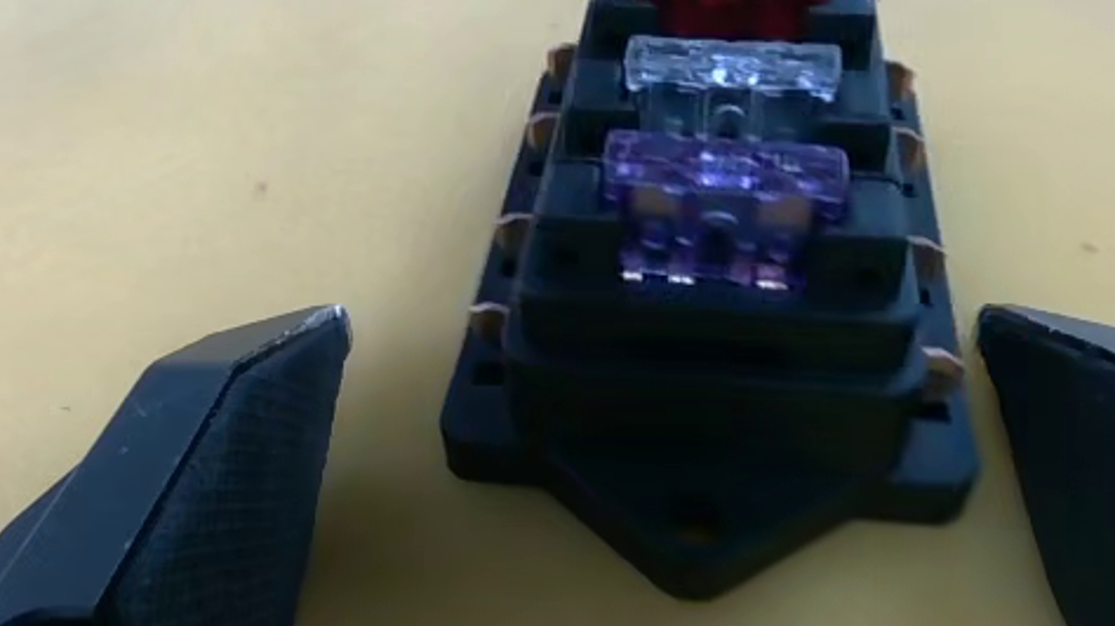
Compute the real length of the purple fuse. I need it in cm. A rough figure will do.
2
